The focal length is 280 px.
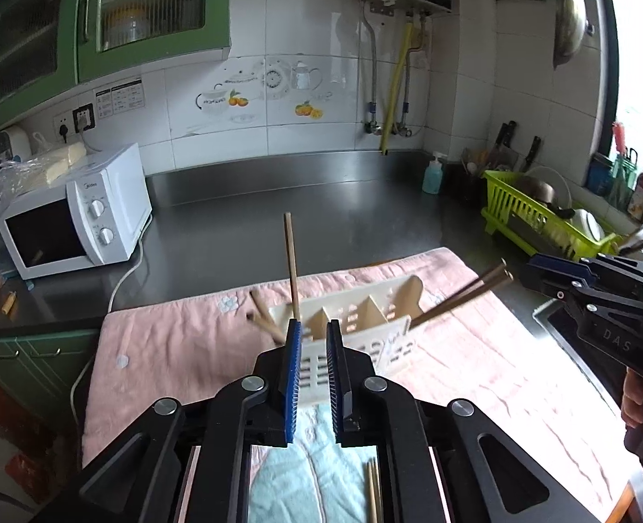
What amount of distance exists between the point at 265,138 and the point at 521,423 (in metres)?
1.027

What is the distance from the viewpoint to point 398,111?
962 mm

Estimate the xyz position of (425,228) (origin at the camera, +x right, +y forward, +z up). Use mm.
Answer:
(302, 789, 96)

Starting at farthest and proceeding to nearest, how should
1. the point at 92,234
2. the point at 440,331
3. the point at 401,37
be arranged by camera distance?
1. the point at 401,37
2. the point at 92,234
3. the point at 440,331

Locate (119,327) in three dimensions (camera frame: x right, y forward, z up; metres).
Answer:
(-0.378, 0.426, -0.127)

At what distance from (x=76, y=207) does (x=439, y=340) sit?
2.613 feet

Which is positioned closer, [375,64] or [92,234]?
[92,234]

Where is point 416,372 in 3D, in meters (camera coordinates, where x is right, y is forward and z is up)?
(0.145, 0.394, -0.169)

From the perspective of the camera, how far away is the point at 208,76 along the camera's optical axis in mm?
708

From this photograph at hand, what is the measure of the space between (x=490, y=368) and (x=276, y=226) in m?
0.613

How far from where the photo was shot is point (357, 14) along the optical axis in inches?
27.80

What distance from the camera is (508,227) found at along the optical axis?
0.693 m

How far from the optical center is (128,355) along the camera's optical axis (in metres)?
0.383

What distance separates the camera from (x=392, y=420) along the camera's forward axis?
6.2 cm

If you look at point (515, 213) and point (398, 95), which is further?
point (398, 95)

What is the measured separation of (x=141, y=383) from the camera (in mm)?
345

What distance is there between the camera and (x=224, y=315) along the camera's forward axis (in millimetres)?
480

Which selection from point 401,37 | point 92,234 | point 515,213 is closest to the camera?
point 92,234

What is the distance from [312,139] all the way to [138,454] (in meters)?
1.032

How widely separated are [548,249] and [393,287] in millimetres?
535

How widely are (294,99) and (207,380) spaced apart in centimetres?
87.4

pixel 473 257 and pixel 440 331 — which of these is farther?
pixel 473 257

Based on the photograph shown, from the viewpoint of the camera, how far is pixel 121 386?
0.333 metres
